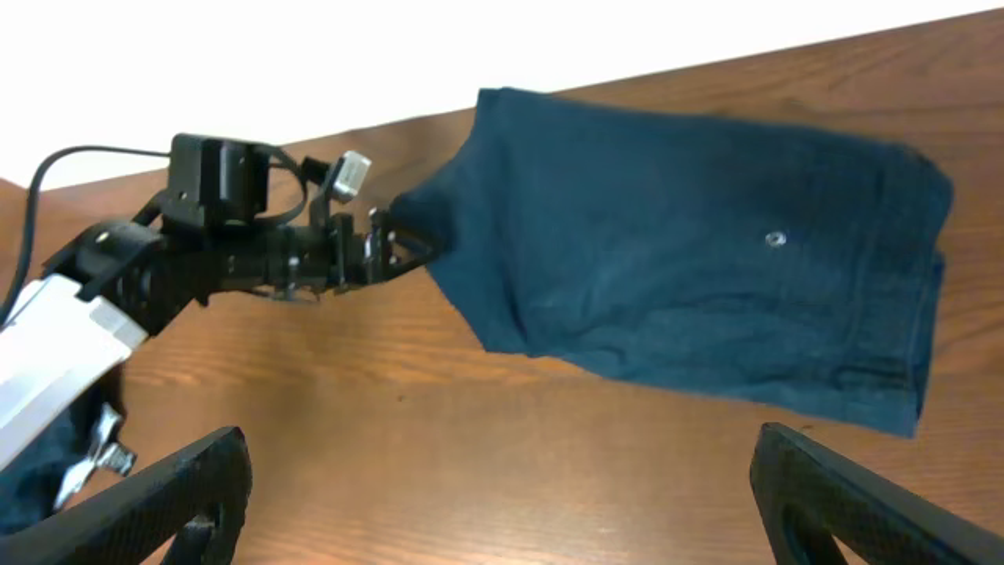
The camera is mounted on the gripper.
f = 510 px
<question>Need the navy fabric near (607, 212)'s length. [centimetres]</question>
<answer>52.0 cm.</answer>
